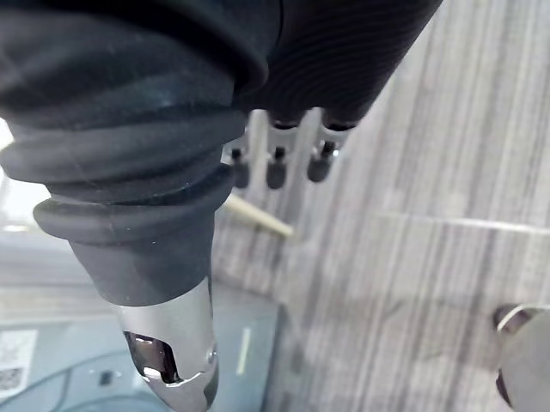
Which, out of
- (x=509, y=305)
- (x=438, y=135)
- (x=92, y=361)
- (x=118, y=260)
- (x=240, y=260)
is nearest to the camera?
(x=118, y=260)

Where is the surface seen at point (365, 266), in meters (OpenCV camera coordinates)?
(0.214, 0.113, 0.575)

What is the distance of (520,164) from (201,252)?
61.0 cm

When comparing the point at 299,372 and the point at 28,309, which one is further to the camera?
the point at 299,372

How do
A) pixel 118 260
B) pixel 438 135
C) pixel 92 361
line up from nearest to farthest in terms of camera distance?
pixel 118 260, pixel 92 361, pixel 438 135

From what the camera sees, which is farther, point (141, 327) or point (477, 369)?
point (477, 369)

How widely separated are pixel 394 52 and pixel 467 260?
531mm

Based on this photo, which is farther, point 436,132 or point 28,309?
point 436,132

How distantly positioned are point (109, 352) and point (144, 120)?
14.62 inches

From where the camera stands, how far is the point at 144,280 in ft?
0.21

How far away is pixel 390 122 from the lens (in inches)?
23.60

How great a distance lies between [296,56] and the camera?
0.241 feet

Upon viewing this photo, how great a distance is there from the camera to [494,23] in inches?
20.10

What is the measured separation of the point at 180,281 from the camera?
0.07m

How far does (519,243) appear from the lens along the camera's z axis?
1.447ft

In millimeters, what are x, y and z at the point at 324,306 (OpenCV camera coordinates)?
(131, 215, 612)

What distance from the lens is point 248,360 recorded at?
21.39 inches

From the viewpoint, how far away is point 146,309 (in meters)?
0.07

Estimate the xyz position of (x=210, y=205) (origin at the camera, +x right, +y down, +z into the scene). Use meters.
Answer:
(-0.014, -0.002, 0.064)

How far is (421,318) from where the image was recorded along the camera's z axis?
501mm

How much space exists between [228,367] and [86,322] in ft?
0.89

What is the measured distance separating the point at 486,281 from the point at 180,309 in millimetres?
567

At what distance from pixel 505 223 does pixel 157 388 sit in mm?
587
